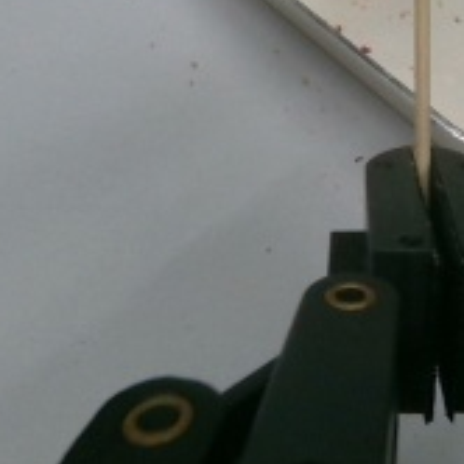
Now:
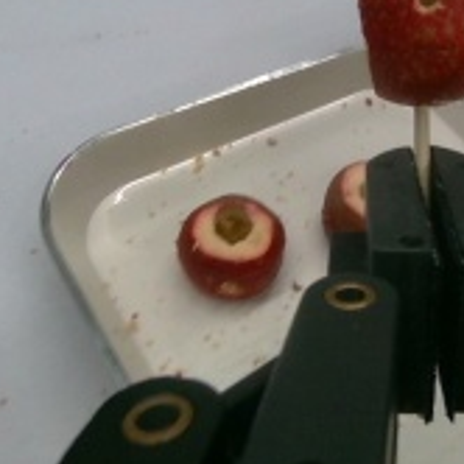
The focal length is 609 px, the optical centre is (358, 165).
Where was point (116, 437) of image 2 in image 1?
on the gripper
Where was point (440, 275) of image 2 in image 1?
on the gripper
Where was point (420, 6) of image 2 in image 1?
out of view
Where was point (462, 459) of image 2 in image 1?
out of view
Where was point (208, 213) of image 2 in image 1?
out of view
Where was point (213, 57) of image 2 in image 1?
out of view
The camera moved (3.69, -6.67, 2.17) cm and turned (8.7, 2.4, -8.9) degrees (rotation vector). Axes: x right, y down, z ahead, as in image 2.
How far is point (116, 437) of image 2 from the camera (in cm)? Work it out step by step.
Match in image 1: it moves with the camera, so can't triangulate
Depth ≈ 5.3 cm
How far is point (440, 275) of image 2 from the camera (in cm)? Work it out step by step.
Match in image 1: it moves with the camera, so can't triangulate
Depth ≈ 7.6 cm
